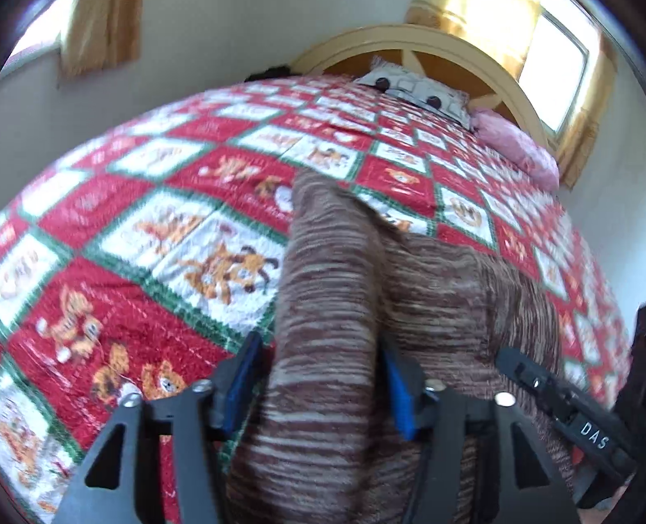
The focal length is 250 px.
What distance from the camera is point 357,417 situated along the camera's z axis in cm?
7.3

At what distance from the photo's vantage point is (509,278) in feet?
0.480

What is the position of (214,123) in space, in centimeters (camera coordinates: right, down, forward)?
(-15.1, -19.8, 29.1)

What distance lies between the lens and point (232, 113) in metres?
0.328

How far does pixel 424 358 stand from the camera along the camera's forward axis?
0.114m

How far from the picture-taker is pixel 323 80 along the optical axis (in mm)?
833

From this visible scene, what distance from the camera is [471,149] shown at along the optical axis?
66.0 cm

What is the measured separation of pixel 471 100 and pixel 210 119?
1.546 metres

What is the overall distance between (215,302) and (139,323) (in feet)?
0.149

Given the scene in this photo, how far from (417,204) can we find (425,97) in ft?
3.717

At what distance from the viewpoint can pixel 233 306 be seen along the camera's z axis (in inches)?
5.06

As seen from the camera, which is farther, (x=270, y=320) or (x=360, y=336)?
(x=270, y=320)

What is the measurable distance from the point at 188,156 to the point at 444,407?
0.932 ft

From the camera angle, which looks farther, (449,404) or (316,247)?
(316,247)

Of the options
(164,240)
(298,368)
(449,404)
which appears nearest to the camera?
(449,404)

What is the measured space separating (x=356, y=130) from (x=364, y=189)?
0.196 meters

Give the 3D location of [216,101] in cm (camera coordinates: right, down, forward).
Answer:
(-19.7, -30.6, 37.3)

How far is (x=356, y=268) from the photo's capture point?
108 millimetres

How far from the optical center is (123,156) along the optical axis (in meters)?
0.201

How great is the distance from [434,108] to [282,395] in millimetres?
1334

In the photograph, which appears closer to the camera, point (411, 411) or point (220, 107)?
point (411, 411)

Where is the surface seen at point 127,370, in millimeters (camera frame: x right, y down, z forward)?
(-94, 51, 85)

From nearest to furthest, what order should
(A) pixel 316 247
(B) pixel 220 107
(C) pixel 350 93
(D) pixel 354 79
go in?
(A) pixel 316 247, (B) pixel 220 107, (C) pixel 350 93, (D) pixel 354 79
